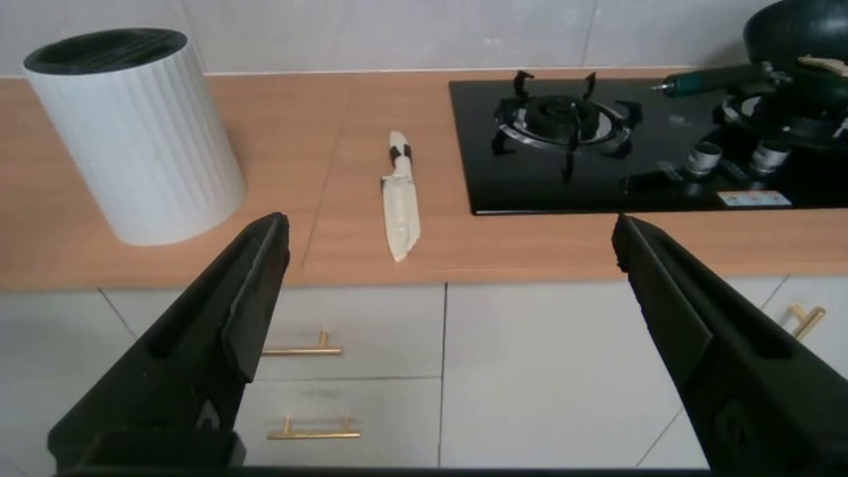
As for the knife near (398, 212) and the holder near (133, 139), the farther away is the knife.
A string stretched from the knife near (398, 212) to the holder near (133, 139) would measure 10.7 inches.
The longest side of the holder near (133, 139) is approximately 9.0 inches.
